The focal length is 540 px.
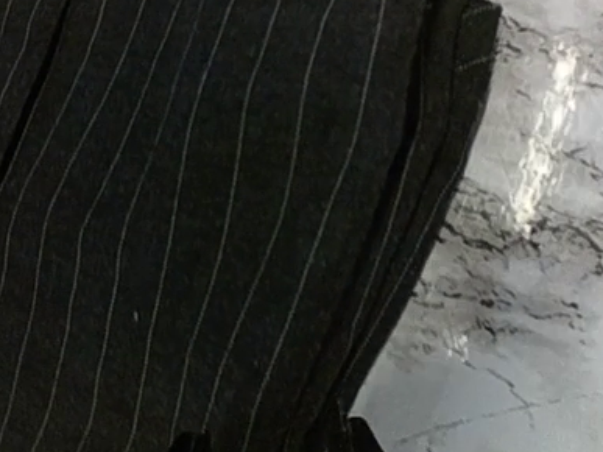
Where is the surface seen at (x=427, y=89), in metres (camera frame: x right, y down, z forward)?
(0.029, -0.030, 0.115)

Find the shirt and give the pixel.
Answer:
(158,123)

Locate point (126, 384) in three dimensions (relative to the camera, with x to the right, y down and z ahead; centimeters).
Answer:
(-4.4, 4.1, 12.8)

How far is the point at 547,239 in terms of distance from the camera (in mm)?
124

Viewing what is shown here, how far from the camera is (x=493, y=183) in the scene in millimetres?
130

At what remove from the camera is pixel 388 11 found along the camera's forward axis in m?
0.109

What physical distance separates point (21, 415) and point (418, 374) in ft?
0.370

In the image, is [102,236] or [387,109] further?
[102,236]

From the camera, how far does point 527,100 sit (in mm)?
128

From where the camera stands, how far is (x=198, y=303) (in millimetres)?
123

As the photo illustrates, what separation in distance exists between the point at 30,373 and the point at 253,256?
7.8 cm

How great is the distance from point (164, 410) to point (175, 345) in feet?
0.056

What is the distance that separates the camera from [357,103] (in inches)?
4.41

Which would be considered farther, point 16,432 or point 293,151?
point 16,432

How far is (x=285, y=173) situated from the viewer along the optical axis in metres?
0.117

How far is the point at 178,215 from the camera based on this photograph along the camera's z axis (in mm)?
127

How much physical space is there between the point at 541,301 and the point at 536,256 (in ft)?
0.037
